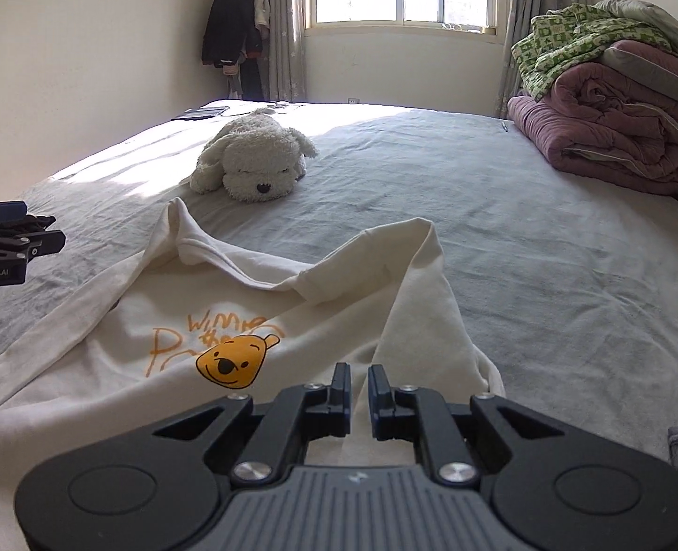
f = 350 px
The plush dog located at (254, 162) lies at roughly 50.2 cm from the camera.
The bed located at (539, 257) lies at roughly 38.5 cm from the camera.
In this image, the depth of the surface at (466, 46) is roughly 190.2 cm.
How much farther the surface at (512, 10) is than the surface at (162, 318) from the camera: 122.5 cm.
Between the surface at (613, 216) and the surface at (235, 3), the object deeper in the scene is the surface at (235, 3).
The estimated depth of the surface at (629, 350) from the camera is 24.6 cm.
The estimated depth of the surface at (642, 240) from the camera is 41.6 cm.
